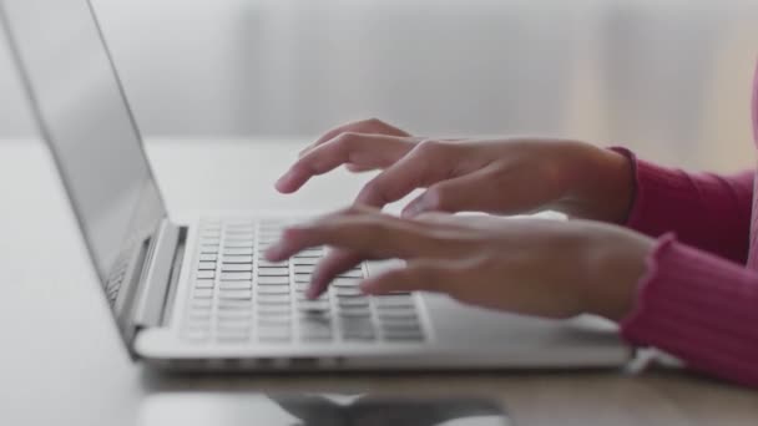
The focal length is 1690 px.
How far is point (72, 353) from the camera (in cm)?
77.1
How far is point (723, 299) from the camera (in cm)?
74.5
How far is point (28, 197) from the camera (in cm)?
101.6
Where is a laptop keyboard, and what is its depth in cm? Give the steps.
Pixel: (281, 294)
Edge pixels: (193, 272), (423, 329)
Size in pixels = sqrt((423 - 193)^2 + (329 - 272)^2) = 237 px
Physical size: about 11.0 cm
Depth = focal length * physical size / size in pixels = 1690 * 11.0 / 237 = 78.4 cm
